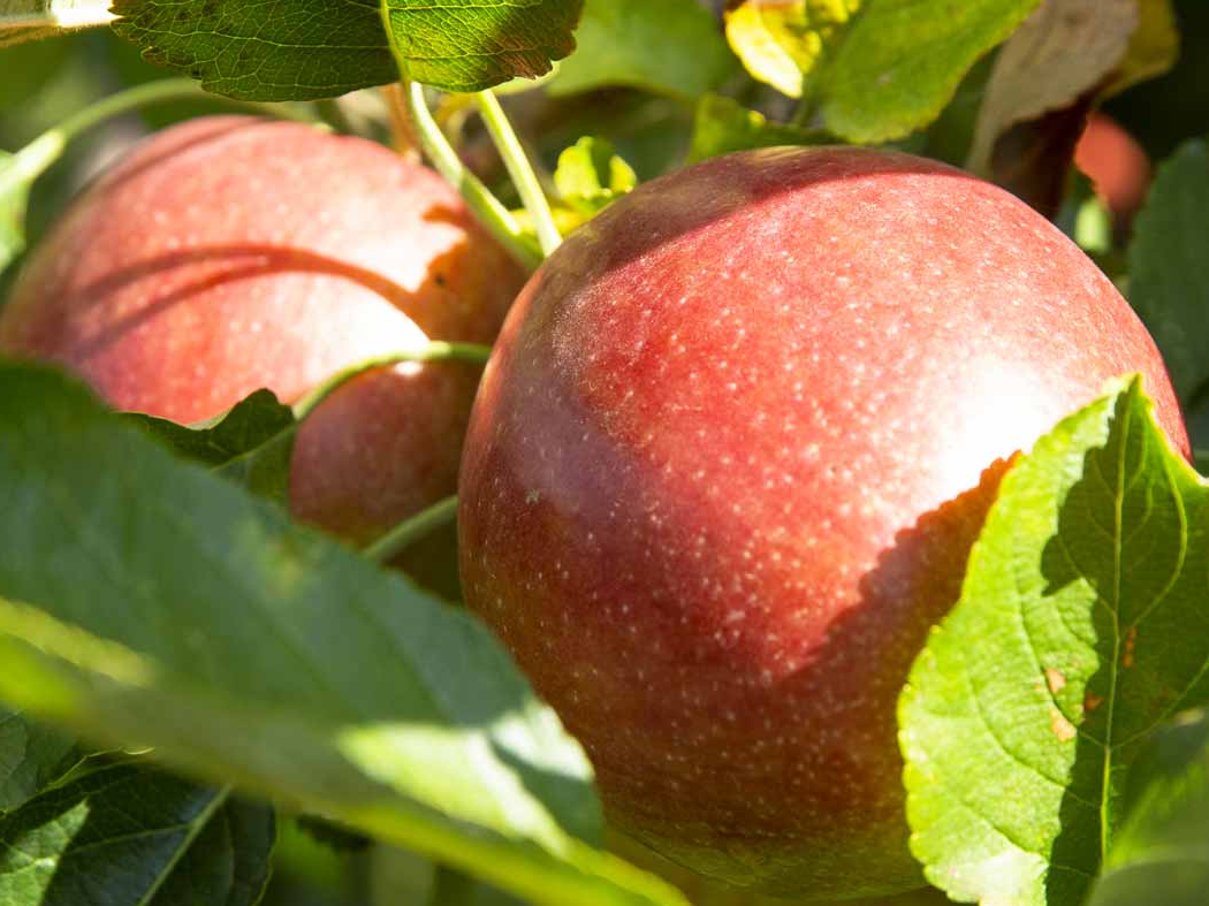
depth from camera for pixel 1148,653 roughly 13 inches
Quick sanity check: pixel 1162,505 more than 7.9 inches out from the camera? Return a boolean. true
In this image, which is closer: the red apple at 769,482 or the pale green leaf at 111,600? the pale green leaf
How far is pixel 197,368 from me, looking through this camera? roughly 16 inches
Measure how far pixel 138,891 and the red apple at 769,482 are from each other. roughly 4 inches
